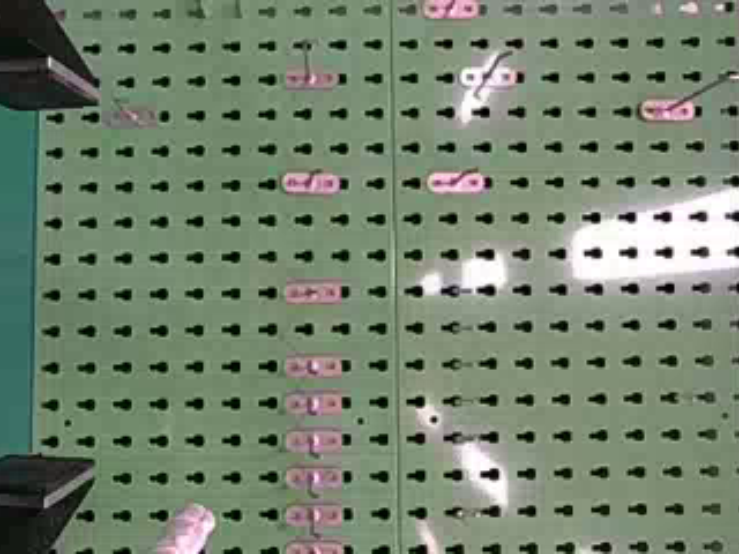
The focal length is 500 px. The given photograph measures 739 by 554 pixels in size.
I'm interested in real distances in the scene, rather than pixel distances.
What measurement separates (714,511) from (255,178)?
0.782 meters

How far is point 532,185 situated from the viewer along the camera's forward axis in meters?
0.712

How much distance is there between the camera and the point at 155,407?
0.673 m

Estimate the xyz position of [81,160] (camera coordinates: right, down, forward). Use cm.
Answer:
(-40.2, -16.3, 66.5)

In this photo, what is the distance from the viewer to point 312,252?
0.710 m

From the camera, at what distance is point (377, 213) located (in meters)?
0.693

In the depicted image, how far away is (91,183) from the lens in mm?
673

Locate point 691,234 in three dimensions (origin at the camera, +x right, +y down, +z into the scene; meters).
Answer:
(0.447, -0.059, 0.726)

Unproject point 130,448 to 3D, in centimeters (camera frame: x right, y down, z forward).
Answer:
(-32.5, 23.4, 64.9)

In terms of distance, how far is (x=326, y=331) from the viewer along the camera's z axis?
679 millimetres

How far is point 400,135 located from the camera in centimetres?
70.2

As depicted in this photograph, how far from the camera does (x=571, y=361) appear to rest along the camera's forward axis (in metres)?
0.703

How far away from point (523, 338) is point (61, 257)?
2.138 ft

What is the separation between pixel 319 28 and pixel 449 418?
0.574 meters

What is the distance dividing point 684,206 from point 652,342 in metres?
0.196

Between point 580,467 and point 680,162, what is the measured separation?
0.446 m

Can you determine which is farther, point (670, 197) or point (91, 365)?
point (670, 197)

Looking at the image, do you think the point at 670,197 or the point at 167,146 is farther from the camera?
the point at 670,197

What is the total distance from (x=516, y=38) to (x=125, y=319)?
0.675 m

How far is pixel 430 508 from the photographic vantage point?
2.219 feet
